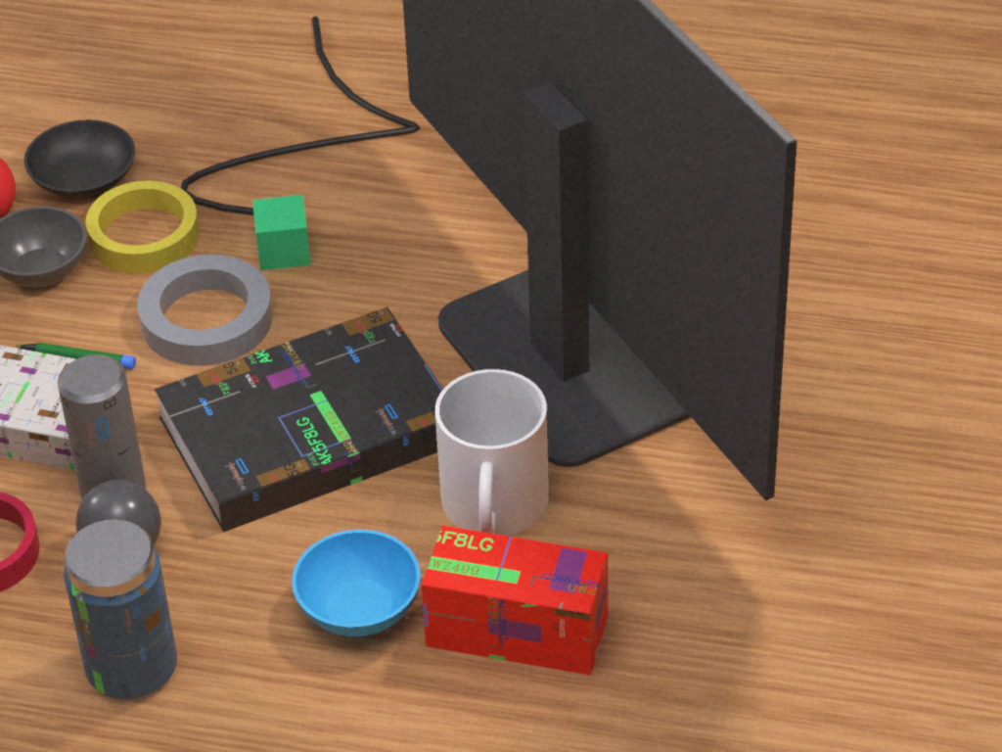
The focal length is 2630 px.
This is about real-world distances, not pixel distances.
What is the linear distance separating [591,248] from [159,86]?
23.30 inches

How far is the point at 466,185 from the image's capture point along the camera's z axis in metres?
2.390

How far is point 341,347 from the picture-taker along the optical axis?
2196 millimetres

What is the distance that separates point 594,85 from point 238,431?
1.359 ft

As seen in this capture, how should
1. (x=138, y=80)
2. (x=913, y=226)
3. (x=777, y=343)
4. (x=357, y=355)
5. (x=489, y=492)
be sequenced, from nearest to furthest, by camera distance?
1. (x=777, y=343)
2. (x=489, y=492)
3. (x=357, y=355)
4. (x=913, y=226)
5. (x=138, y=80)

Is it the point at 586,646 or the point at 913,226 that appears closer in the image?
the point at 586,646

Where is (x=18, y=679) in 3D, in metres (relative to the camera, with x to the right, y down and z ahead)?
(-0.366, 0.230, 1.998)

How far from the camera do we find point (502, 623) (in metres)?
1.965

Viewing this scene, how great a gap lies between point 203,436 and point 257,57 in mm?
539

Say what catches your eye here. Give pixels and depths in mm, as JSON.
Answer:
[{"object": "bowl", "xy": [40, 246], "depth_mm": 2340}]

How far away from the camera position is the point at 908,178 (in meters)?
2.378

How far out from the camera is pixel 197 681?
1991 millimetres

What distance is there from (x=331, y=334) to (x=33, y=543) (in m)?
0.312

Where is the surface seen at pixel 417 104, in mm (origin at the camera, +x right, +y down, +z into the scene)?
(-74, -240, 2328)

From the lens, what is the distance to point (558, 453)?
2.134 metres

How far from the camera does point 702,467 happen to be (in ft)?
6.996

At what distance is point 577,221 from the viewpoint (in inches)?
81.78

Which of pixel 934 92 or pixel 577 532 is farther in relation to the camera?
pixel 934 92
